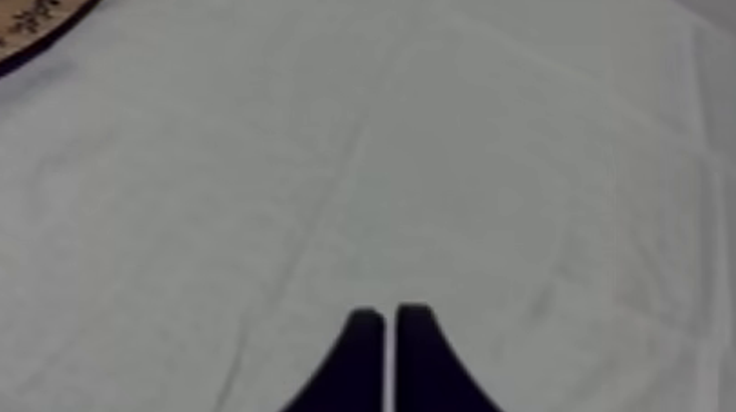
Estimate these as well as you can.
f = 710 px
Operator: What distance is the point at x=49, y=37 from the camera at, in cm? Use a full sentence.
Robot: Relative to the camera, the point at x=49, y=37 sits at a depth of 36.7 centimeters.
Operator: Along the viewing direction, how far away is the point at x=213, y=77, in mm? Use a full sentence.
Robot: The camera sees the point at x=213, y=77 at a depth of 376 millimeters.
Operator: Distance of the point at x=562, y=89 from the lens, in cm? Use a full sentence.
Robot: The depth of the point at x=562, y=89 is 44.1 centimeters.
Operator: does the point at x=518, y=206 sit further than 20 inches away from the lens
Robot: no
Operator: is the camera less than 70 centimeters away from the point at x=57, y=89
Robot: yes
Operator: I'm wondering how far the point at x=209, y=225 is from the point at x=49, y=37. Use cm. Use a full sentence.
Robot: From the point at x=49, y=37 to the point at x=209, y=225 it is 16.0 centimeters.
